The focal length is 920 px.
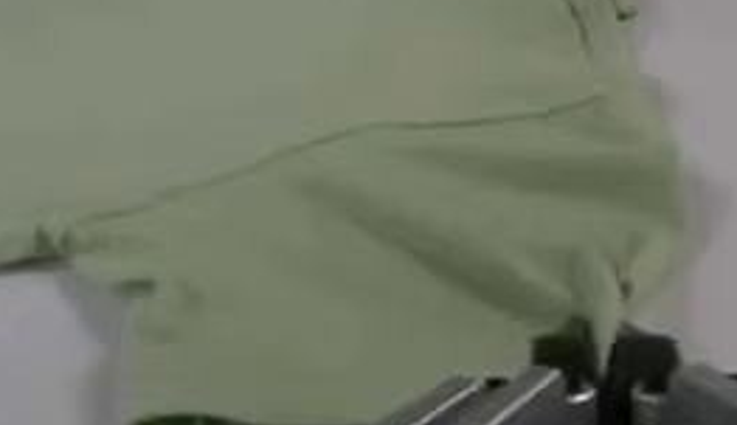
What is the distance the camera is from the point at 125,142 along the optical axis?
33.1cm

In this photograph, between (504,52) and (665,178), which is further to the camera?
(504,52)

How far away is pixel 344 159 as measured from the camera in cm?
29.3

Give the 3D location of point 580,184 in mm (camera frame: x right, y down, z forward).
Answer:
(65, -8, 277)

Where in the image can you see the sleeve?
(586,313)

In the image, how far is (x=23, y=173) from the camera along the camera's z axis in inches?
12.67

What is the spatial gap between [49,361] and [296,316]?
5.8 centimetres

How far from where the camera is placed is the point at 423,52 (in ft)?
1.230

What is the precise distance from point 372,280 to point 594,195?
0.240 ft

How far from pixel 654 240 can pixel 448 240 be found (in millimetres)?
59

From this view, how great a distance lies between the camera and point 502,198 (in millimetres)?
277

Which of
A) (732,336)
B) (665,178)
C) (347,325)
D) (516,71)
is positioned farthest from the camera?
(516,71)

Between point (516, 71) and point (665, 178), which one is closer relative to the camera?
point (665, 178)

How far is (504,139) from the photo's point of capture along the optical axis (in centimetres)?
29.6

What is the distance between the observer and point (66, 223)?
29.0cm

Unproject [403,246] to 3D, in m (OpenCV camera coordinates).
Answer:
(0.011, 0.009, 0.263)

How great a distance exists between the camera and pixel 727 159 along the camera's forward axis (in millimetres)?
288
